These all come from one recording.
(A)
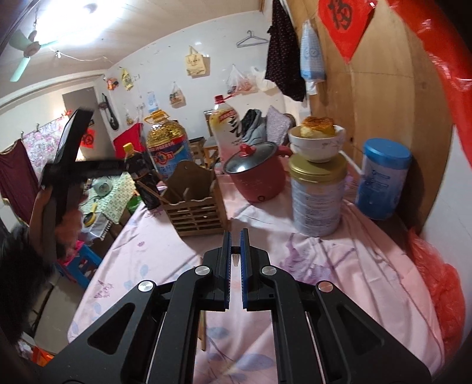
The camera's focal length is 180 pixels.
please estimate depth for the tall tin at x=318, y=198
13.1in
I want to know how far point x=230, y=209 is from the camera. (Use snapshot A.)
21.7in
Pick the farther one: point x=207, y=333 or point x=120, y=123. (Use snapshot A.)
Point x=120, y=123
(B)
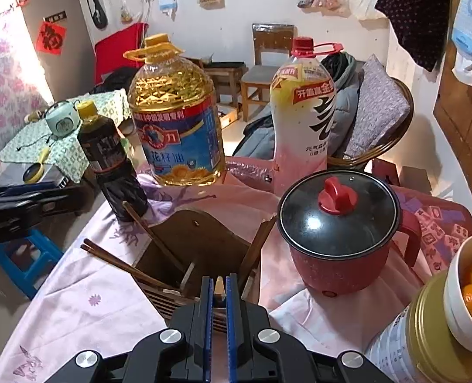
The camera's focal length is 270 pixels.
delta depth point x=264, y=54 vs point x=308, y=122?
71.9in
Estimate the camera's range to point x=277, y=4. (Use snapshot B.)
72.0in
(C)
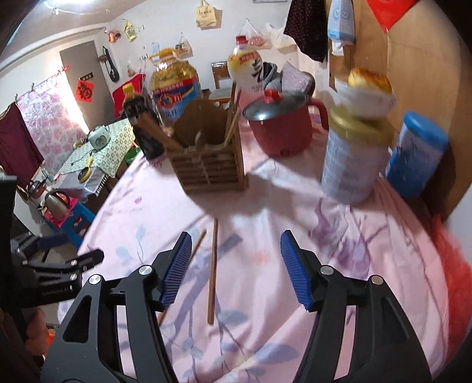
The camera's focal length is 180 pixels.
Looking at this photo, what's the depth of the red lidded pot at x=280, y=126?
14.7in
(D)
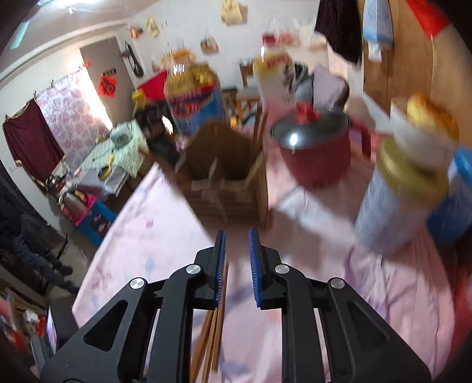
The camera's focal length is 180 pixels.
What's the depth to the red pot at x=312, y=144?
10.9in
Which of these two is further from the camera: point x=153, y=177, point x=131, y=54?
Point x=131, y=54
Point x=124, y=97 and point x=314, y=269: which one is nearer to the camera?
Point x=314, y=269
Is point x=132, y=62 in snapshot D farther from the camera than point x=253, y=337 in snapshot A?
Yes
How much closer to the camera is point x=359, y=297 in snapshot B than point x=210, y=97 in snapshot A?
77.6in
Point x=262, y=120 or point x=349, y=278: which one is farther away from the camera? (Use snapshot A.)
Point x=262, y=120
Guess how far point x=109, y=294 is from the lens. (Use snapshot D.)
11.0in
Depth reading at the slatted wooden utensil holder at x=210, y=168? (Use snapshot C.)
14.2in
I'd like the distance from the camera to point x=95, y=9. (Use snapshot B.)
83.3in
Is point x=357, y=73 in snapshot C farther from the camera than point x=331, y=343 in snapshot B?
No
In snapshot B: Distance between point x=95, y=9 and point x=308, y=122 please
119.5in
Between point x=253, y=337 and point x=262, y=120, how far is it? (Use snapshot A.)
49.6in
